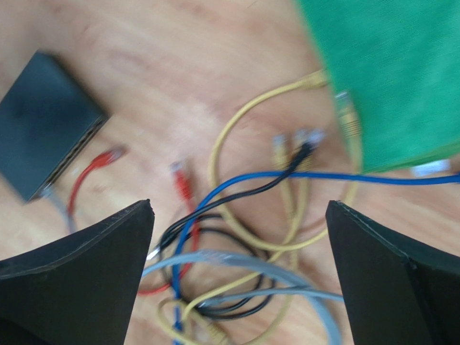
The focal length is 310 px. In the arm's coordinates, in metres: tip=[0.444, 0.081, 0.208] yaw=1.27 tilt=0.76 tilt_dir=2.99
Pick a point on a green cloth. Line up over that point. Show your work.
Green cloth: at (418, 56)
Going straight down, the gripper lands at: (265, 164)
Error right in the image ≈ 0.137 m
Error up in the image ≈ 0.100 m
Image right, in the arm's axes = (cos(yaw), sin(yaw)) = (cos(1.27), sin(1.27)) = (0.296, 0.955)
Image up, in the arm's axes = (-sin(yaw), cos(yaw)) = (-0.955, 0.296)
Move = error right × image right + error up × image up = 0.137 × (0.296, 0.955) + 0.100 × (-0.955, 0.296) = (-0.055, 0.160) m
New position = tip + move = (0.444, 0.081) + (-0.055, 0.160) = (0.389, 0.241) m
Length of the move = √((-0.055)² + 0.160²) = 0.169 m
Already lined up (within 0.02 m)? 0.169 ≥ 0.02, so no
